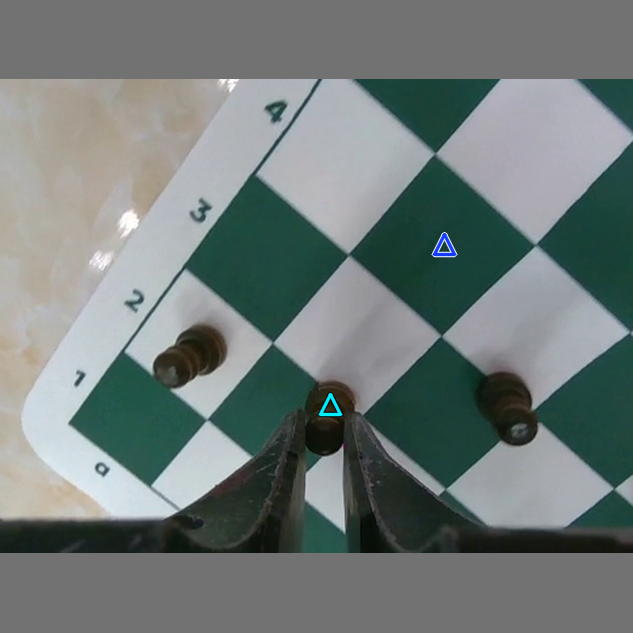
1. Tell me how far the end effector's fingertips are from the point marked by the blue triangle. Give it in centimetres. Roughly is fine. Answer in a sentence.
Measured at the fingertips, my distance to the point marked by the blue triangle is 6 centimeters.
